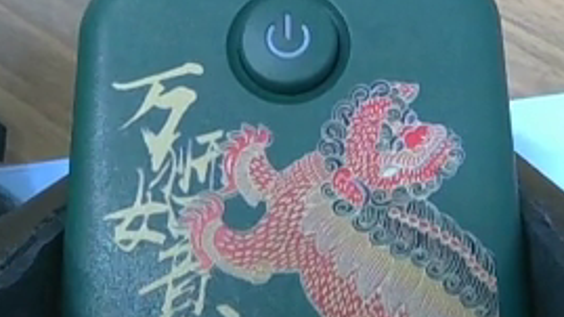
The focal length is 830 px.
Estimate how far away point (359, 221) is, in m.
0.100
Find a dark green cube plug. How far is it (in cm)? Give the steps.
Pixel: (294, 238)
Endpoints: (70, 195), (514, 182)
Size in pixels = sqrt((514 - 70)**2 + (195 - 182)**2) = 444 px
True size ~ 5.5 cm
Distance from the camera = focal length * true size / size in pixels = 830 * 5.5 / 444 = 10.3 cm
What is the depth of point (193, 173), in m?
0.102
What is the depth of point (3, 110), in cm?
21.5
